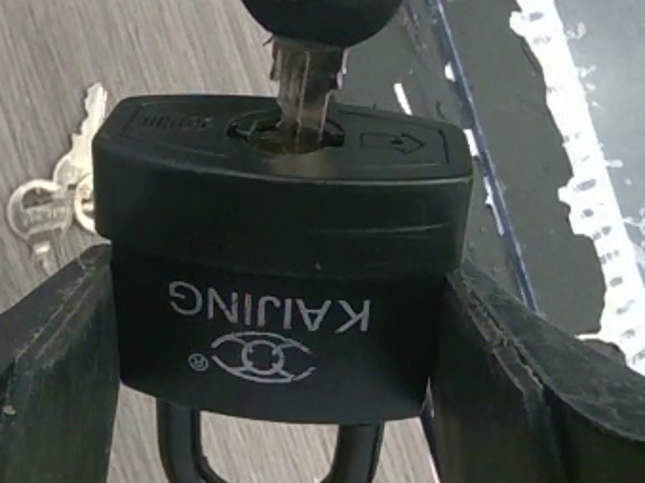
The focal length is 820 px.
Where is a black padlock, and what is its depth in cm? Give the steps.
Position in the image: (288, 253)
Edge pixels: (112, 244), (444, 276)
Size in pixels = sqrt((444 - 112)^2 + (276 - 244)^2) = 334 px
Actual size ≈ 5.0 cm
Depth = focal length * actual size / size in pixels = 820 * 5.0 / 334 = 12.3 cm
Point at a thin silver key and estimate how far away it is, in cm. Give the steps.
Position in the image: (311, 63)
Edge pixels: (295, 150), (310, 45)
Size in pixels = sqrt((310 - 295)^2 + (150 - 45)^2) = 106 px
Actual size ≈ 1.6 cm
Depth = focal length * actual size / size in pixels = 820 * 1.6 / 106 = 12.4 cm
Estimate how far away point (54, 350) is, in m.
0.10
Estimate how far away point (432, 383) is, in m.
0.13
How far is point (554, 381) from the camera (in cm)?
8.5
